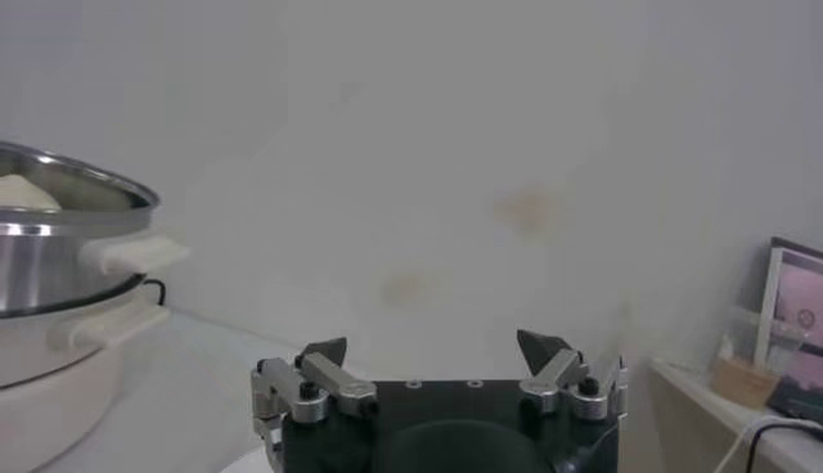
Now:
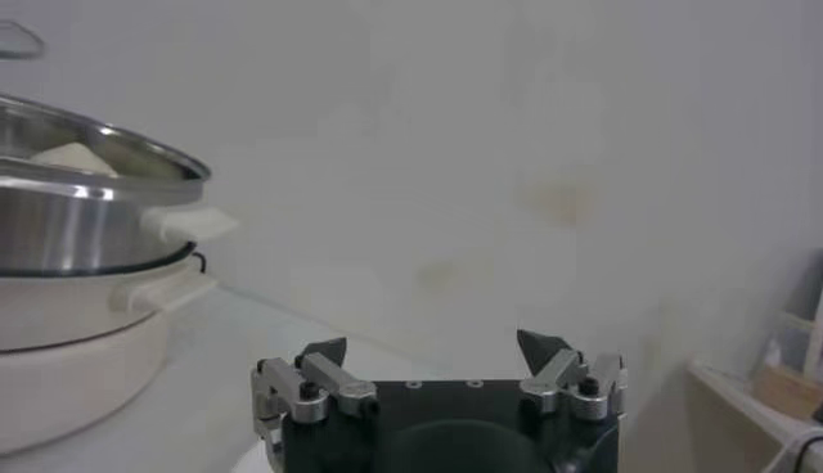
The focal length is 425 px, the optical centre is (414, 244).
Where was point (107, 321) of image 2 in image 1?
[47, 362]
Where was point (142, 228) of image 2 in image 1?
[81, 262]
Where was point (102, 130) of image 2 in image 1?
[41, 159]
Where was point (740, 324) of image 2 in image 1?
[695, 319]
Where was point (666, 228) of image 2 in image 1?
[621, 230]
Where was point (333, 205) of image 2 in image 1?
[294, 223]
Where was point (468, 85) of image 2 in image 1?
[422, 100]
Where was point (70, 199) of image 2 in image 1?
[3, 238]
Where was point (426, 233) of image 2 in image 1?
[388, 247]
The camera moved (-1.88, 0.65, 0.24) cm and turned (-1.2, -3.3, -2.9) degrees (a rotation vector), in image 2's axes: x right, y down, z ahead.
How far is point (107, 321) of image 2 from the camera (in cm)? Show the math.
Same point in image 1: (47, 362)
Lens distortion: small
With the camera's turn undone = (47, 362) rotated by (1.2, 3.3, 2.9) degrees = (85, 330)
Disparity in x = 85 - 107 = -22 px
Pixels from centre = 85 - 414 = -329 px
Depth = (focal length * move right - pixels from centre * move ahead) / disparity = (425 * (-1.88) - (-329) * 0.24) / (-22) = (-799 - (-78.96)) / (-22) = -720.04 / (-22) = 32.7 cm
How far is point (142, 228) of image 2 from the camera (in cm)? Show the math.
Same point in image 1: (81, 262)
Lens distortion: small
With the camera's turn undone = (81, 262) rotated by (1.2, 3.3, 2.9) degrees = (119, 237)
Disparity in x = 119 - 142 = -23 px
Pixels from centre = 119 - 414 = -295 px
Depth = (focal length * move right - pixels from centre * move ahead) / disparity = (425 * (-1.88) - (-295) * 0.24) / (-23) = (-799 - (-70.8)) / (-23) = -728.2 / (-23) = 31.7 cm
